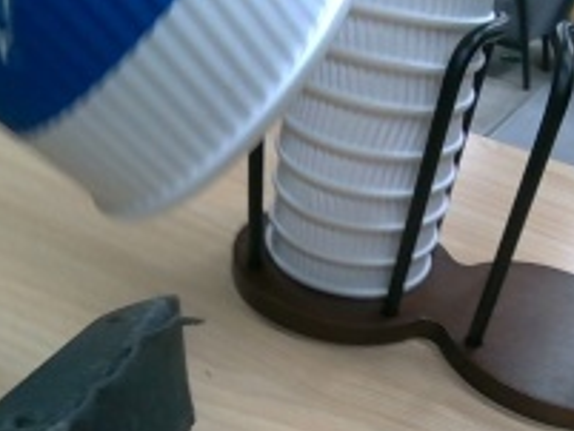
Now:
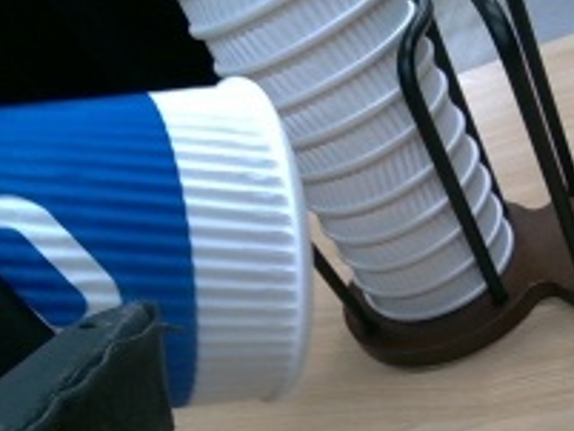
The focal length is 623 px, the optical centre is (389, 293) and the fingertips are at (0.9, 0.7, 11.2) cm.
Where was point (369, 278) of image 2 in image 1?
[287, 215]
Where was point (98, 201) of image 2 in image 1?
out of view
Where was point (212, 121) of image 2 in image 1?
out of view
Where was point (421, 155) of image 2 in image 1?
[417, 139]
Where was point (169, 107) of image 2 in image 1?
out of view
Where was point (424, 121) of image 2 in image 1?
[443, 110]
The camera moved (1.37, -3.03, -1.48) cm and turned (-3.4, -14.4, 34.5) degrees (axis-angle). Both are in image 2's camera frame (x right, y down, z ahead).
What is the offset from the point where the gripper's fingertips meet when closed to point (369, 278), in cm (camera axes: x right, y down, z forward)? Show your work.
Match in image 1: (287, 215)
Lens distortion: small
Corrected for the turn = (287, 215) rotated by (3.4, 14.4, -34.5) degrees = (398, 206)
Parallax in y = 206 − 278 = -72 px
Pixels from centre = 206 − 293 = -87 px
Depth = (focal length × move down − pixels from centre × move ahead) ÷ parallax = (623 × (-3.03) − (-87) × (-1.48)) ÷ (-72) = (-1887.69 − 128.76) ÷ (-72) = -2016.45 ÷ (-72) = 28.0 cm
Right of the camera = (x − centre x) × depth ÷ focal length = (369 − 389) × 28.0 ÷ 623 = -0.9 cm
Down from the camera = (y − centre y) × depth ÷ focal length = (278 − 293) × 28.0 ÷ 623 = -0.7 cm
From the fingertips = (right, down, depth) − fingertips = (-0.9, -0.7, 28.0) − (0.9, 0.7, 11.2) = (-1.8, -1.4, 16.8) cm
Would closing now pinch that exact spot? no
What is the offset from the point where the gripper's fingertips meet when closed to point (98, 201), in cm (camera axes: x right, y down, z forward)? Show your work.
Match in image 1: out of view, so can't triangulate
Depth ≈ 11.3 cm
Right of the camera = (x − centre x) × depth ÷ focal length = (98 − 389) × 11.3 ÷ 623 = -5.3 cm
Down from the camera = (y − centre y) × depth ÷ focal length = (201 − 293) × 11.3 ÷ 623 = -1.7 cm
From the fingertips = (right, down, depth) − fingertips = (-5.3, -1.7, 11.3) − (0.9, 0.7, 11.2) = (-6.2, -2.4, 0.1) cm
Would closing now pinch that exact spot? no
